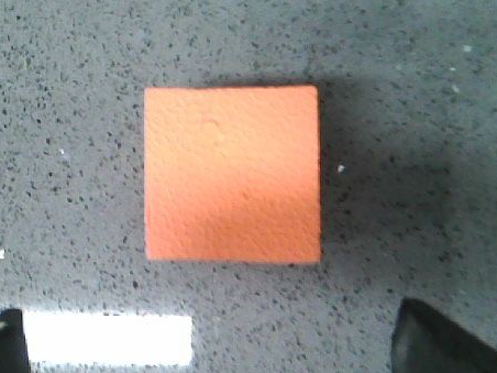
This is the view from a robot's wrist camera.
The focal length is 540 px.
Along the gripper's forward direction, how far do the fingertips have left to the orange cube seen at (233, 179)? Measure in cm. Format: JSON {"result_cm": 8.0}
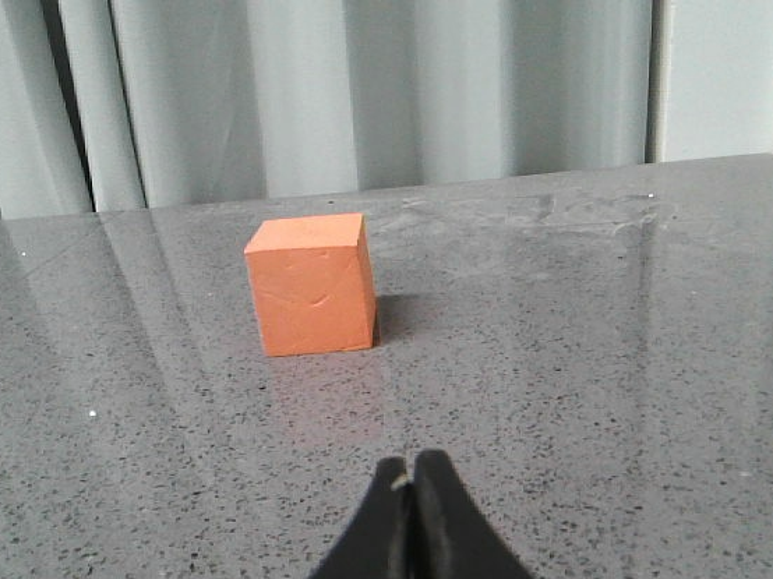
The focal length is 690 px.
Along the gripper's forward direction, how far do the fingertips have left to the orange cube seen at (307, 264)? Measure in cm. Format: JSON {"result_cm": 24.8}
